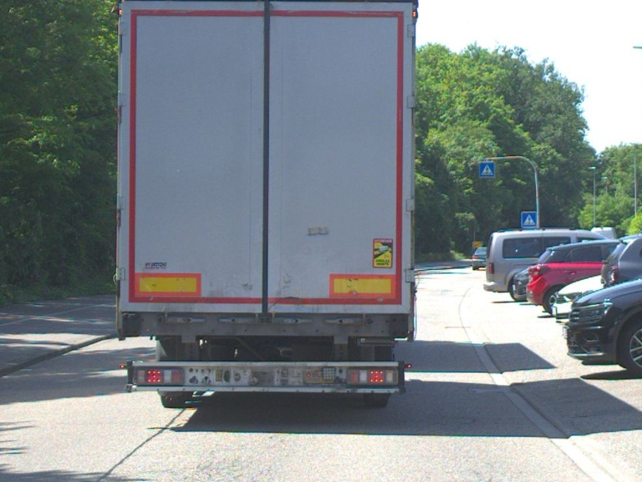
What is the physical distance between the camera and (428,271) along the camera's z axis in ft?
59.0

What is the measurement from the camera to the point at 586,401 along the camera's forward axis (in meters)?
21.7

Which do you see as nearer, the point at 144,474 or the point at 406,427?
the point at 144,474

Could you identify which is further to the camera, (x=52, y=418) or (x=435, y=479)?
(x=52, y=418)

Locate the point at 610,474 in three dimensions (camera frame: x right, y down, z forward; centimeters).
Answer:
(204, 163, 1517)

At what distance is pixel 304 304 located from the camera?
18.0 metres

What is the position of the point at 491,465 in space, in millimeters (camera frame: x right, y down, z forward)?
(1233, 1611, 15534)

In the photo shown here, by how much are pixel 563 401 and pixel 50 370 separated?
9706 millimetres

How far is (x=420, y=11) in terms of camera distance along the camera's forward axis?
17986mm

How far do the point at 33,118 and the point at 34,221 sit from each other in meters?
4.56

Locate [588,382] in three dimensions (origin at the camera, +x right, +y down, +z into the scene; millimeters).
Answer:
(3038, 1592, 24492)

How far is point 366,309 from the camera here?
20.4 metres

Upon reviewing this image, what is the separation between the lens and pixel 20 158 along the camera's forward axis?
51.5 metres

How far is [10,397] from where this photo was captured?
24.0 m

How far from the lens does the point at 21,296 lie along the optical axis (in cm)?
5059

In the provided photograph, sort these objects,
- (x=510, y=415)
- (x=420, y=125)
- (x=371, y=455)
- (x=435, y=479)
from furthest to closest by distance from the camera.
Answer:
(x=510, y=415) → (x=420, y=125) → (x=371, y=455) → (x=435, y=479)

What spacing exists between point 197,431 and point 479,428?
2491 millimetres

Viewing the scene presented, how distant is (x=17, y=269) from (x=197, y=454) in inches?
1582

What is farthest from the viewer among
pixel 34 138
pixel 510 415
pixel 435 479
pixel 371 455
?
pixel 34 138

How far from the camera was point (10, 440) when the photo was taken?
59.3ft

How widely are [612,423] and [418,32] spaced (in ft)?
12.6

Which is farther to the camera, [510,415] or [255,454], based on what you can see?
[510,415]

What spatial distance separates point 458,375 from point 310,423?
7386 mm
